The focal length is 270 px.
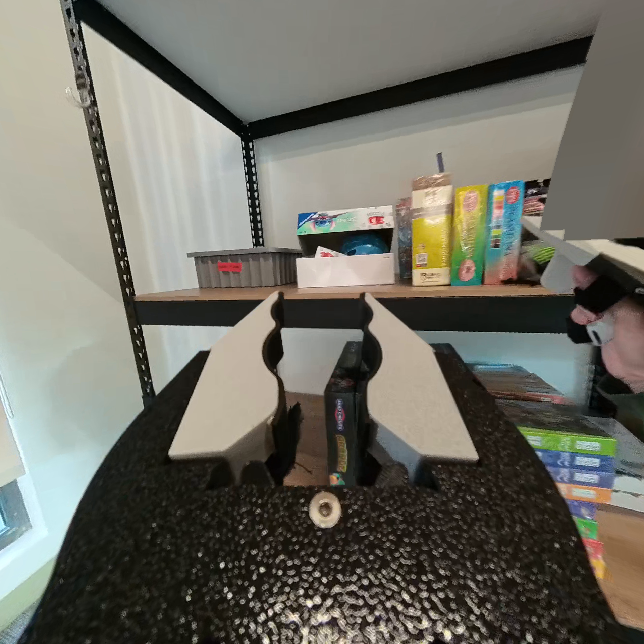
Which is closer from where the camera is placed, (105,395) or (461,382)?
(461,382)

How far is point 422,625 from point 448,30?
102.0 cm

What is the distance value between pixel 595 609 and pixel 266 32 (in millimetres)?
944

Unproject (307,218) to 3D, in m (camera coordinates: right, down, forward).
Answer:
(-0.036, -0.247, 0.647)

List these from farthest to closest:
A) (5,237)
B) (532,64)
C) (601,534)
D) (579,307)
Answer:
(5,237) > (532,64) > (601,534) > (579,307)

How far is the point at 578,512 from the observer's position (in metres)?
0.488

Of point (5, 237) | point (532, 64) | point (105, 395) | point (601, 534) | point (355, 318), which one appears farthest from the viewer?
point (105, 395)

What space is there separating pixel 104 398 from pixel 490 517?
5.574 feet

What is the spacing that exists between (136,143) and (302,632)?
171.7cm

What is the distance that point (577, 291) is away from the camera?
240 mm

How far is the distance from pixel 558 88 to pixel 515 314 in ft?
2.813

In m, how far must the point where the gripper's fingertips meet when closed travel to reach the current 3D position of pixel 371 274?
0.450

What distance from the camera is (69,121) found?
1.181 meters

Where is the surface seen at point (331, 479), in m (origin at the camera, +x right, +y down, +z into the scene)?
(0.021, 0.362, 0.621)

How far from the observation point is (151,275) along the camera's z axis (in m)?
1.393

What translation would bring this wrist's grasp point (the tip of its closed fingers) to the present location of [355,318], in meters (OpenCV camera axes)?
(0.056, 0.010, 0.305)

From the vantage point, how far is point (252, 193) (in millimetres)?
1093

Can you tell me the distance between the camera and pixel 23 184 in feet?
3.448

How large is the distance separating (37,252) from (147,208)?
1.505ft

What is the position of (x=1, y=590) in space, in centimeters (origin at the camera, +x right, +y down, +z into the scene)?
(-119.0, 99.4, 100.2)

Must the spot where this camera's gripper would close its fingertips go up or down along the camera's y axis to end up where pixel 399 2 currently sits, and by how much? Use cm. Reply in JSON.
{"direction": "up", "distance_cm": 65.8}

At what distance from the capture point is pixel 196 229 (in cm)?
124.9

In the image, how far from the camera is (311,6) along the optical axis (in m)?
0.566

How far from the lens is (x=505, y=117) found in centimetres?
82.0

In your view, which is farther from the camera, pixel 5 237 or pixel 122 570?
pixel 5 237

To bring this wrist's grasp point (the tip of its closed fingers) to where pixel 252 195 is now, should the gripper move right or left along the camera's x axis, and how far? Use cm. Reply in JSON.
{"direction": "left", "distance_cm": 28.1}

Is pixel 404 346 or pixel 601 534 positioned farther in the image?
pixel 601 534
